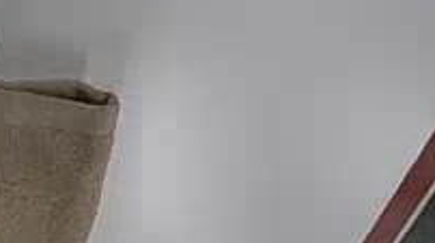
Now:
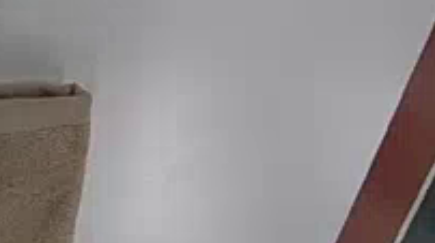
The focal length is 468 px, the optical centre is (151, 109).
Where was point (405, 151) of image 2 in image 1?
hidden
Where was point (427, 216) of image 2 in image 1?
[432, 215]
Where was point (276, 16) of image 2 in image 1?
[326, 60]
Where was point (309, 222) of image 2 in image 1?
out of view
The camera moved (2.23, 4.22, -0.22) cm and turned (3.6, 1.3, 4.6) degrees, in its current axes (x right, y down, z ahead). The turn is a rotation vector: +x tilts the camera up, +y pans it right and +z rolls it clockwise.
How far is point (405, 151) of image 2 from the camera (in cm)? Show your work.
Match in image 1: hidden, so can't triangulate
Depth by eye ≈ 248.5 cm
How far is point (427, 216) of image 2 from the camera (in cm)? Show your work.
Match in image 1: (432, 215)
Lens distortion: small
With the camera's turn undone = (432, 215) rotated by (-3.6, -1.3, -4.6) degrees = (430, 222)
Disparity in y = 222 - 216 = 6 px, too small to triangulate
Depth by eye ≈ 310.0 cm
